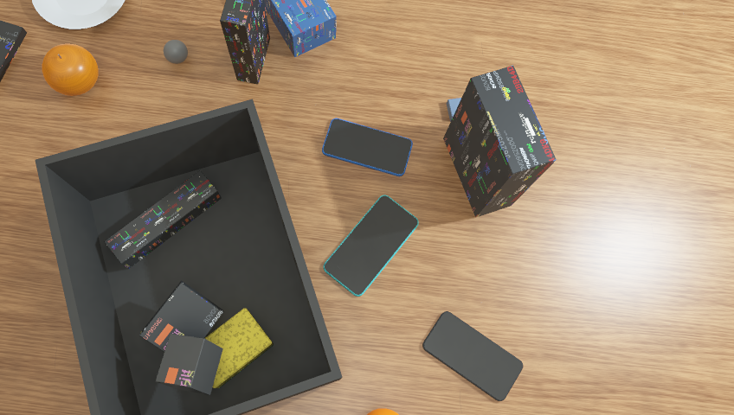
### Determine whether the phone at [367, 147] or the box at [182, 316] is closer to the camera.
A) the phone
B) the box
B) the box

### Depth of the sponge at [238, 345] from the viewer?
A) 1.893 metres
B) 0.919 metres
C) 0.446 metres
B) 0.919 metres

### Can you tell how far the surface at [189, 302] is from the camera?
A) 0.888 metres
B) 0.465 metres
A) 0.888 metres

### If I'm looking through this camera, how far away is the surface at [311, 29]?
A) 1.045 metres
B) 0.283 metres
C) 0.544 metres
A) 1.045 metres

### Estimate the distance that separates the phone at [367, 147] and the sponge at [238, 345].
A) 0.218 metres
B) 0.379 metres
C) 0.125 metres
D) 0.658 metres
B) 0.379 metres

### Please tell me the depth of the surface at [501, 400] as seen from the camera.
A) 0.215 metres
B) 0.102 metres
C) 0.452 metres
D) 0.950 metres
D) 0.950 metres

